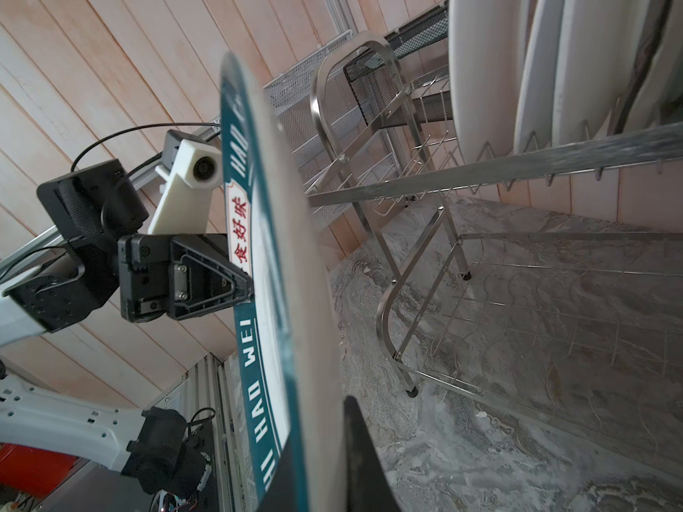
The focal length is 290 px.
closest to lens, point (x=281, y=75) or point (x=415, y=496)	Point (x=415, y=496)
point (x=498, y=35)-to-point (x=458, y=343) depth gap	30.6 cm
nearer to lens (point (x=21, y=468) / point (x=380, y=473))	Point (x=380, y=473)
